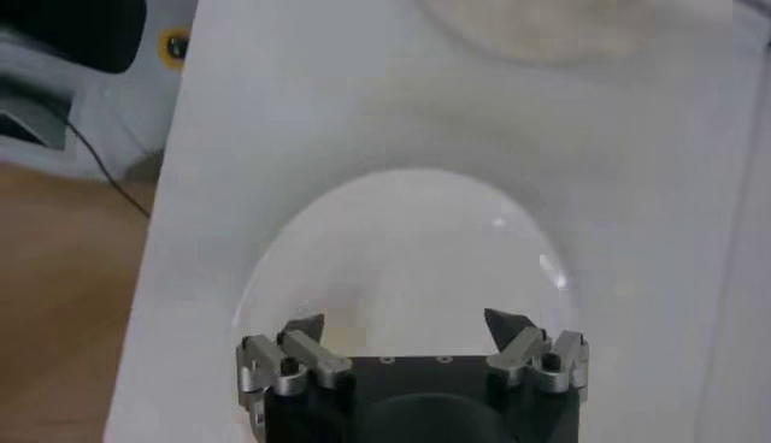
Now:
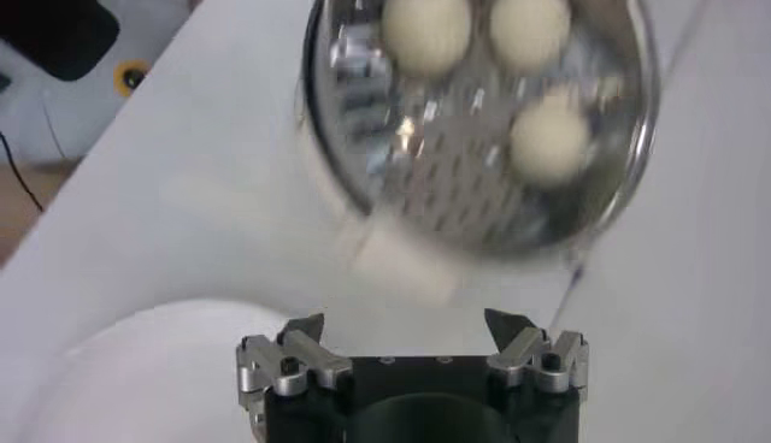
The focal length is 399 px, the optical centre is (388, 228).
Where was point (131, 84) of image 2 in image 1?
[178, 54]
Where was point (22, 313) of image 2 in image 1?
[193, 248]
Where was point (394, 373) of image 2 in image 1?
on the gripper
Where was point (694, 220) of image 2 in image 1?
out of view
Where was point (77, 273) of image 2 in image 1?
[228, 192]
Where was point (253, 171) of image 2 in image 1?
[366, 21]
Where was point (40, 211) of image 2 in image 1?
[145, 220]
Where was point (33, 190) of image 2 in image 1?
[132, 202]
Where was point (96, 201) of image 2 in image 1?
[217, 106]
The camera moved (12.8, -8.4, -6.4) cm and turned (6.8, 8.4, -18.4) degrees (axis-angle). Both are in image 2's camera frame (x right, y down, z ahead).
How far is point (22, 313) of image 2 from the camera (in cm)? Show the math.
Match in image 1: (193, 248)
Lens distortion: small
With the camera's turn undone = (193, 248) rotated by (-6.8, -8.4, 18.4) degrees = (111, 220)
Disparity in y = 220 - 313 = -93 px
Pixels from centre = 220 - 228 = -8 px
Depth = (focal length × move down - pixels from centre × move ahead) / disparity = (399 × (-8.4) - (-8) × (-6.4)) / (-93) = (-3351.6 - 51.2) / (-93) = -3402.8 / (-93) = 36.6 cm
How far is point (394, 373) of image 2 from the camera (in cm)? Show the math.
Match in image 1: it moves with the camera, so can't triangulate
Depth ≈ 15.7 cm
